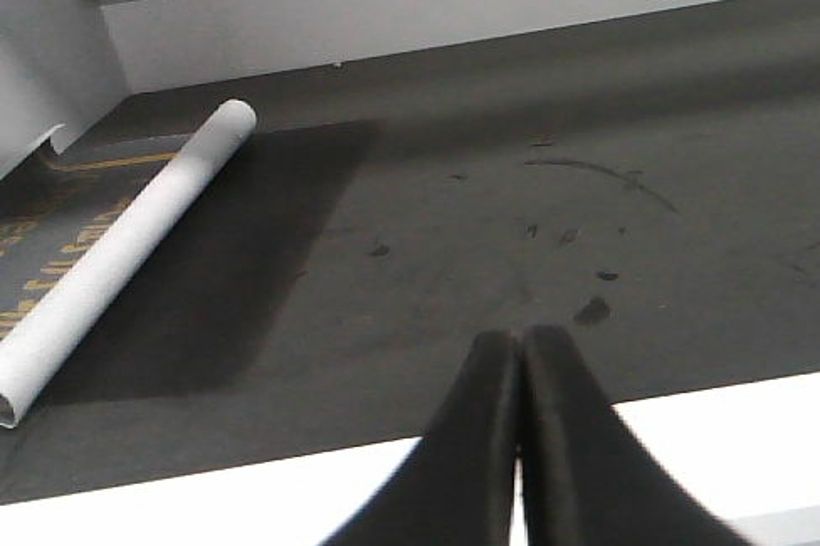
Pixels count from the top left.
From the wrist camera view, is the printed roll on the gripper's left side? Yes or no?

yes

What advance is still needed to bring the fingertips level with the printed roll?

Still 291 mm.

